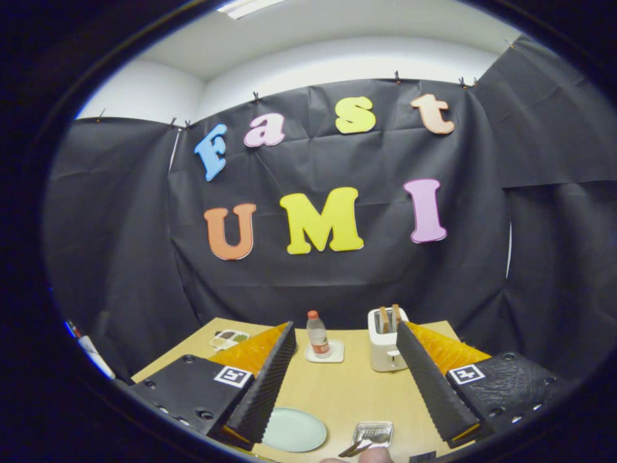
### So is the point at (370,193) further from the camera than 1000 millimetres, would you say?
no

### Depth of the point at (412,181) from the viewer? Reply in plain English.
Depth: 798 millimetres.

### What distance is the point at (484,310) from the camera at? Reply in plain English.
The point at (484,310) sits about 665 millimetres away.

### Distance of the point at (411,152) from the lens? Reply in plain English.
Approximately 796 millimetres.

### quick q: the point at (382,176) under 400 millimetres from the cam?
no

